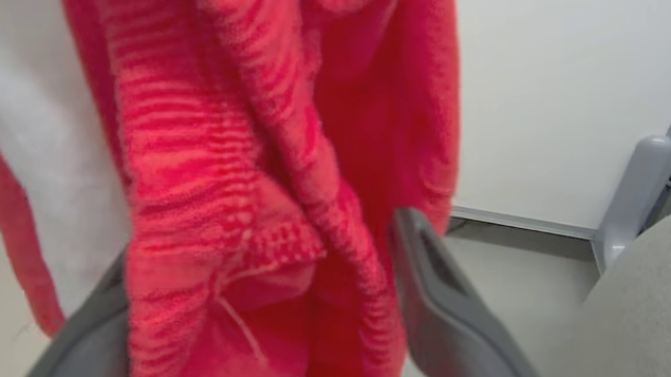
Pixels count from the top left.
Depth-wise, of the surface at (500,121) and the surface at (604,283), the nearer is the surface at (604,283).
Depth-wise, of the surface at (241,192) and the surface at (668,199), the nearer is the surface at (241,192).
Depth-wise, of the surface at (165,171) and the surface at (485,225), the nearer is the surface at (165,171).
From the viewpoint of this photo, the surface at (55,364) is 6.6cm away.
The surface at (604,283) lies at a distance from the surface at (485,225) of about 38.9cm.
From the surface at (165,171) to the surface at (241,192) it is 1.1cm.
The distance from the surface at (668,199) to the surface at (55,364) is 78.8cm.
